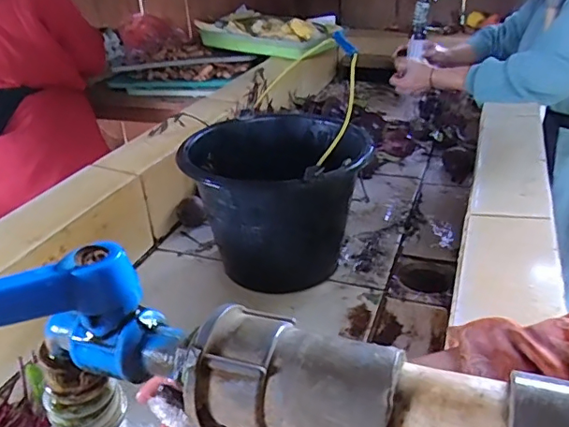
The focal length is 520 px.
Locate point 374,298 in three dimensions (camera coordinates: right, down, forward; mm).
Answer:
(132, 124, 766)

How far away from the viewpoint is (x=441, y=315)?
0.735 meters

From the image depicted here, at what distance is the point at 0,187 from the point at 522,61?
138.9 centimetres

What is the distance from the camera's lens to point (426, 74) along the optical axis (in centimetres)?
119.2

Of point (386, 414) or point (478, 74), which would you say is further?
point (478, 74)

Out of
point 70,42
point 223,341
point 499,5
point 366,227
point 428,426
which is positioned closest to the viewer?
point 428,426

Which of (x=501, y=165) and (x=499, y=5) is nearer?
(x=501, y=165)

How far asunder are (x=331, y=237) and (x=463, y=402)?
63.0 cm

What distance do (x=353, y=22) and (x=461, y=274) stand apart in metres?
1.492

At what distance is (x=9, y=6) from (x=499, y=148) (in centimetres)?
120.1

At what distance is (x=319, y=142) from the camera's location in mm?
847

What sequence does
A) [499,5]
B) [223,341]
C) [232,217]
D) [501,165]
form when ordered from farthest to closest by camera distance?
[499,5] > [501,165] > [232,217] > [223,341]

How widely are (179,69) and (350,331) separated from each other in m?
1.194

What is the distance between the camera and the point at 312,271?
78.8cm

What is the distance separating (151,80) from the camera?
1649 mm

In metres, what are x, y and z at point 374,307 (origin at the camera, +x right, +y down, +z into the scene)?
(0.129, 0.134, 0.748)

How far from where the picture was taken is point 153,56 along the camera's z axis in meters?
1.687

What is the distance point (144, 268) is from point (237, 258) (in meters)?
0.194

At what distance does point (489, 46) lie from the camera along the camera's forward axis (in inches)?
53.26

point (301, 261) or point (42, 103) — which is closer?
point (301, 261)

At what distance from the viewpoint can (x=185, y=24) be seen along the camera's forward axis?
2.076 metres

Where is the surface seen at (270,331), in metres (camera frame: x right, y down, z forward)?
(-0.004, 0.037, 0.162)

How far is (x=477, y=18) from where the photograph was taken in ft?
5.745
